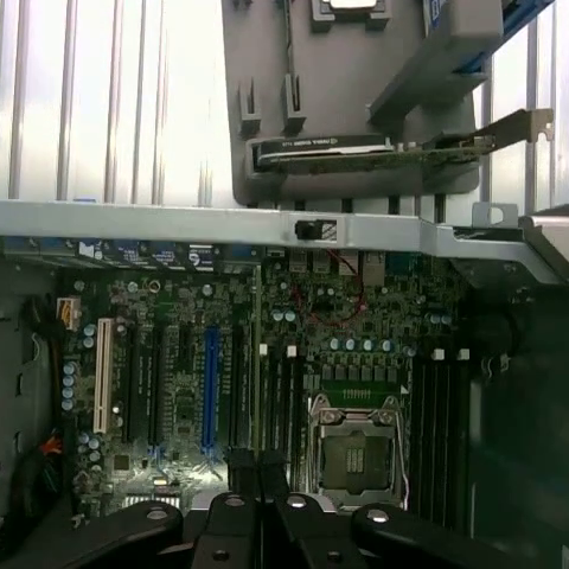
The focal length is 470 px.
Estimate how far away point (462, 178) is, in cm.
39.2
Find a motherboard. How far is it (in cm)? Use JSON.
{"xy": [286, 355], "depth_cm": 36.3}
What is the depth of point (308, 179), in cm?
38.5
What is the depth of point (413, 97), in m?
0.347
